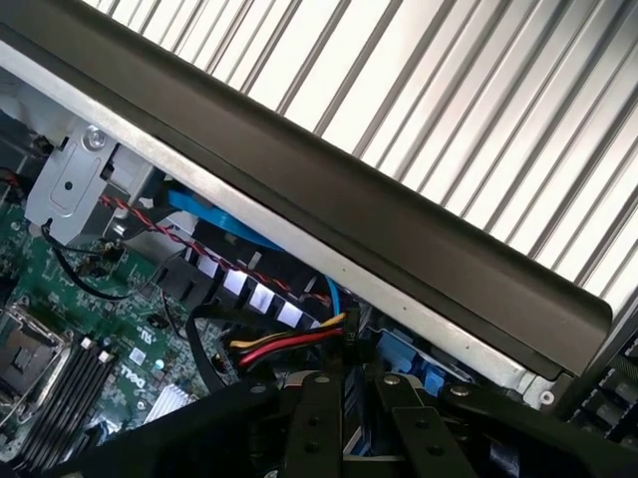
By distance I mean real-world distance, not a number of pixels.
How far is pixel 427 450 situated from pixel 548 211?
0.30 meters

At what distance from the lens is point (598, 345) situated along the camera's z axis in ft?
0.47

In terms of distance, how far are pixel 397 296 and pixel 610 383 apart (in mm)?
223

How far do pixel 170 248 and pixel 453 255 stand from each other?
27.1 cm

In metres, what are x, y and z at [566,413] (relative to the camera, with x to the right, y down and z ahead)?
(0.184, 0.127, 0.288)

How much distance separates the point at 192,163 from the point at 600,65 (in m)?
0.33

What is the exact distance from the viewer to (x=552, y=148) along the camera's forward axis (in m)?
0.31

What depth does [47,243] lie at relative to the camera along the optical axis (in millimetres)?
365

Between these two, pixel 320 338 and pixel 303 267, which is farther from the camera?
pixel 303 267

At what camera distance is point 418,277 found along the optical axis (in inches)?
6.06

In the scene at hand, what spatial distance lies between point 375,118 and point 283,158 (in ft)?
0.65

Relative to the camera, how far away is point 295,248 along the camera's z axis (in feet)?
0.54

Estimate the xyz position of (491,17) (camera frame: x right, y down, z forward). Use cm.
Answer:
(14.4, -18.7, 32.2)

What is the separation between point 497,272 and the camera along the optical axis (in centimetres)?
15.0

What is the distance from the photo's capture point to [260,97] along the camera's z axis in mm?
355

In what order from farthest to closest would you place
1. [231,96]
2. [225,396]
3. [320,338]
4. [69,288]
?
[69,288], [231,96], [320,338], [225,396]

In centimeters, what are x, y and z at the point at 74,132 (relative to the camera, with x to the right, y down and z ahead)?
(-16.8, -7.6, 26.6)

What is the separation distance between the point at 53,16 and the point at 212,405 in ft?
0.68

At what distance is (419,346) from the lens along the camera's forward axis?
0.17m

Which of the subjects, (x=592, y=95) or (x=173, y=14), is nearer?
(x=592, y=95)

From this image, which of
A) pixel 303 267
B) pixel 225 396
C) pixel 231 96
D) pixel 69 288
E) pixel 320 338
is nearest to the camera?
pixel 225 396

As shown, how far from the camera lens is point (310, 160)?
0.538 ft

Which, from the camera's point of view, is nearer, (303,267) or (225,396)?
(225,396)
